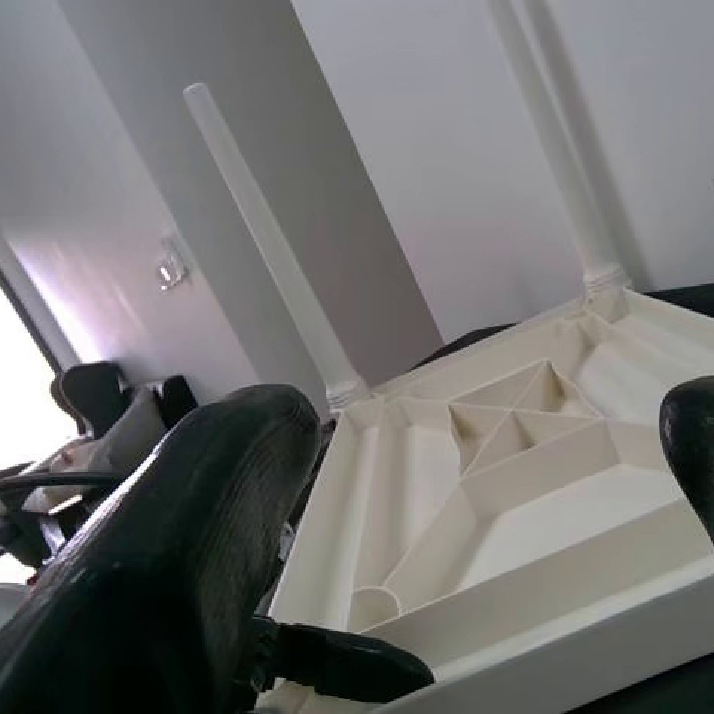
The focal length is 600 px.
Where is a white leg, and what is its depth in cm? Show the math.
Location: (347, 387)
Edges: (200, 83), (351, 402)
Size in pixels = √((351 - 200)² + (402 - 83)²) = 353 px
Real size ≈ 32.8 cm
Distance from the camera = focal length · real size / size in pixels = 600 · 32.8 / 353 = 55.8 cm
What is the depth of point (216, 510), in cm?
6.6
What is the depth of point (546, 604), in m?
0.246
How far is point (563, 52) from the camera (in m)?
0.638
